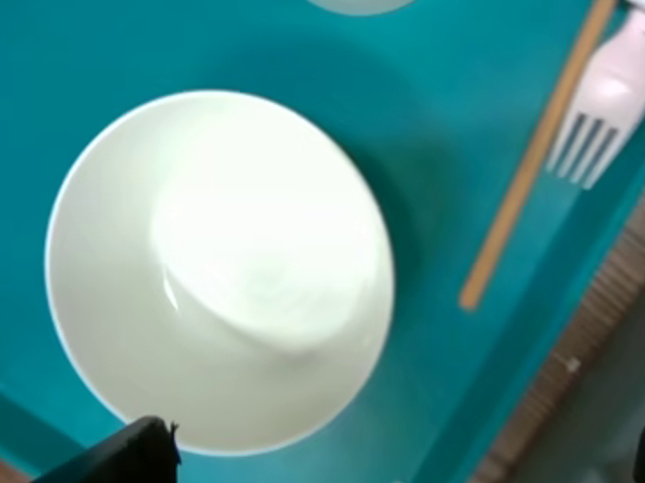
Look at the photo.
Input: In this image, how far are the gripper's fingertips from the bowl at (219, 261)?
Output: Approx. 161 millimeters
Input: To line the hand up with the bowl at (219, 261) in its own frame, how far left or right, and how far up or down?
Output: 77 millimeters left, then 35 millimeters down
